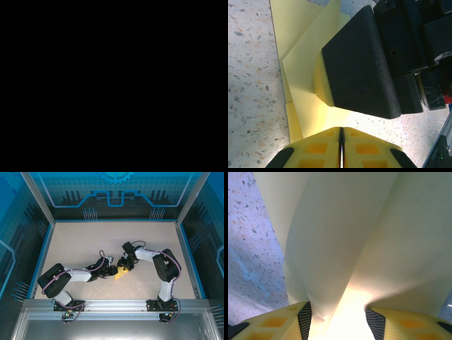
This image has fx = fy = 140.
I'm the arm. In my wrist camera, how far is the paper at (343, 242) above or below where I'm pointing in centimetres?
Up by 4.8 centimeters
